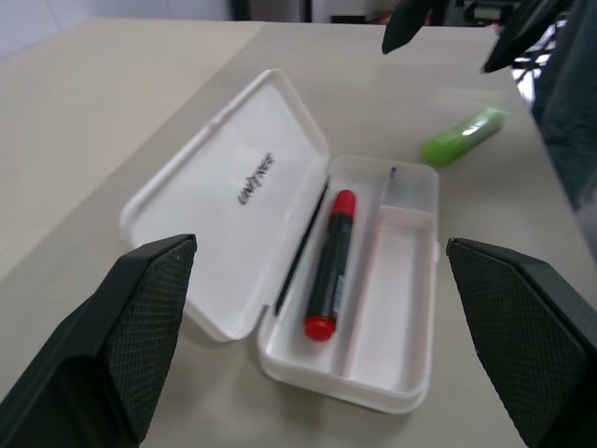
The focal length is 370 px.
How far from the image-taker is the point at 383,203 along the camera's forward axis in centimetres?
28.2

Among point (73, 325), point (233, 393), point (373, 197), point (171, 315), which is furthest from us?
point (373, 197)

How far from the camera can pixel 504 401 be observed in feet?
0.247

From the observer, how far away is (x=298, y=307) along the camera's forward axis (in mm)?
222

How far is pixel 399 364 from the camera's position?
0.191 meters

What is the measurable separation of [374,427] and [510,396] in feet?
0.375

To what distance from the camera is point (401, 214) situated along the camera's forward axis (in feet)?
0.881

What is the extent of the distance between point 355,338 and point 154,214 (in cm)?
12.4

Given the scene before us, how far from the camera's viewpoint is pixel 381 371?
18.9 centimetres

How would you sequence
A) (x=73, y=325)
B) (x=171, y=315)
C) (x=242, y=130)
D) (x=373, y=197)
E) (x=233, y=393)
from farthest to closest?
(x=373, y=197), (x=242, y=130), (x=233, y=393), (x=171, y=315), (x=73, y=325)

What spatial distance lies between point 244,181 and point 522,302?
0.593 feet

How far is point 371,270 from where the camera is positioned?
24.0 cm

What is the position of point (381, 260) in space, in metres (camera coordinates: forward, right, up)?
(0.246, 0.056, -0.024)

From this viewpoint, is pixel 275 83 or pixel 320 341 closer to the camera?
pixel 320 341

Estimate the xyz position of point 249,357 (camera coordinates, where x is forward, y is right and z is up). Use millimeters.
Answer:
(201, -26, -73)

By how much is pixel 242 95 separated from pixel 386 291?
0.508 feet

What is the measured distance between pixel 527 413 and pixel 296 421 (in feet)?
0.426

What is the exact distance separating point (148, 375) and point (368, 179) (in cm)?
26.7

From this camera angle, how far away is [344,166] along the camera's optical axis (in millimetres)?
328

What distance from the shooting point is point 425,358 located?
0.616 ft

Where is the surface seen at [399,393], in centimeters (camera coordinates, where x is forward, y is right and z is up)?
(17.0, 4.8, -7.8)

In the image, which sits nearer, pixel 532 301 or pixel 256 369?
pixel 532 301

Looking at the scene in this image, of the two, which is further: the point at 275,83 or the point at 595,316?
the point at 275,83
